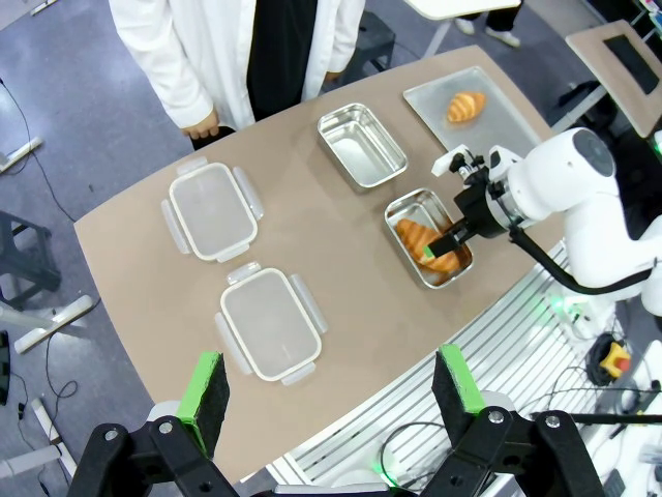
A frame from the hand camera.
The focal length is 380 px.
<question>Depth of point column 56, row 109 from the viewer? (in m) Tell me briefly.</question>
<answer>Close to 1.64 m.</answer>
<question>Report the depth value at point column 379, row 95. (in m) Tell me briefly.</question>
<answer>Point column 379, row 95 sits about 0.85 m away.</answer>
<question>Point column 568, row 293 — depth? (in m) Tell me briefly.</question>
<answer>0.90 m from the camera.</answer>
